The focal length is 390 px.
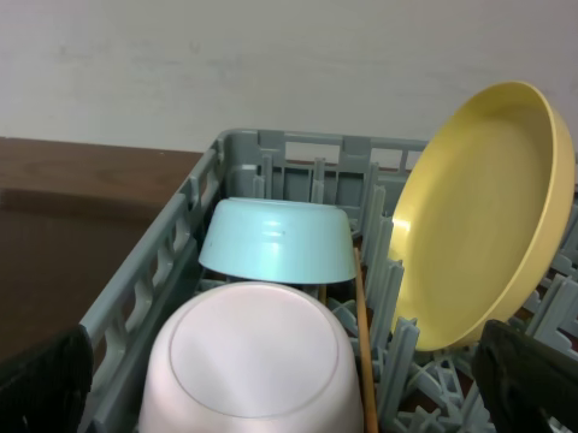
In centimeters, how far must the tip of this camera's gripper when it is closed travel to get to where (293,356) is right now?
9.3

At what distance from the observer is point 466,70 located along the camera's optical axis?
53.2 centimetres

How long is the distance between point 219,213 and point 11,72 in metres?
0.560

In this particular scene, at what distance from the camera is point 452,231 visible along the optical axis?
0.976 ft

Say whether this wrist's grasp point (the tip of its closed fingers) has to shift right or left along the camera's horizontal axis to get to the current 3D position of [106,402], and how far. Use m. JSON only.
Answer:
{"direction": "left", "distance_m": 0.091}

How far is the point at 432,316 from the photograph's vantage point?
11.11 inches

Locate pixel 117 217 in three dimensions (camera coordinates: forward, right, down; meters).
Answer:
(0.450, -0.201, 0.001)

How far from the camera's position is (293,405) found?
162 mm

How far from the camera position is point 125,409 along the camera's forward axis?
0.210 metres

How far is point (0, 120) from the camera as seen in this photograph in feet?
2.121

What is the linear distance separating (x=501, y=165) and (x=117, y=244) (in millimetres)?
359

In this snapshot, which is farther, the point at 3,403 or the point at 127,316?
the point at 127,316

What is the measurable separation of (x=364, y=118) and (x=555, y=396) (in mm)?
544

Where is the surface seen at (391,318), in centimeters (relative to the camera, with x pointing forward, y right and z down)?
(27.9, 7.3, 7.2)

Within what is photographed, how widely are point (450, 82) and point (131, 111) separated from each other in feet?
1.571

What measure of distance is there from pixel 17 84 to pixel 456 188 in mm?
673

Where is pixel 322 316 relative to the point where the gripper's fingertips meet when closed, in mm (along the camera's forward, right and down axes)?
(111, 20, 18)

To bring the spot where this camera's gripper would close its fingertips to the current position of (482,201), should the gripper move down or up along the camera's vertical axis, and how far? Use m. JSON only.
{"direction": "up", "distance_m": 0.045}

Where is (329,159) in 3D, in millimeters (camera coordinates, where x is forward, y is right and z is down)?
(449, 46, -65)

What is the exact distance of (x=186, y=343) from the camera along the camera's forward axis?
7.28 inches

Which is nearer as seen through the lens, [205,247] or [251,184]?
[205,247]

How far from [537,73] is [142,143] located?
59.0 centimetres

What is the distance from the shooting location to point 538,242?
0.179m

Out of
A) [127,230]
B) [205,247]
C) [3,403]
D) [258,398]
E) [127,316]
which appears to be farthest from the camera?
[127,230]

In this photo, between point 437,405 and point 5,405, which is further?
point 437,405

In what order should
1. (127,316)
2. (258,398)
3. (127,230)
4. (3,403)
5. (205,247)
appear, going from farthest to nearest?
(127,230), (205,247), (127,316), (258,398), (3,403)

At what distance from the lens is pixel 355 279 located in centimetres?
35.1
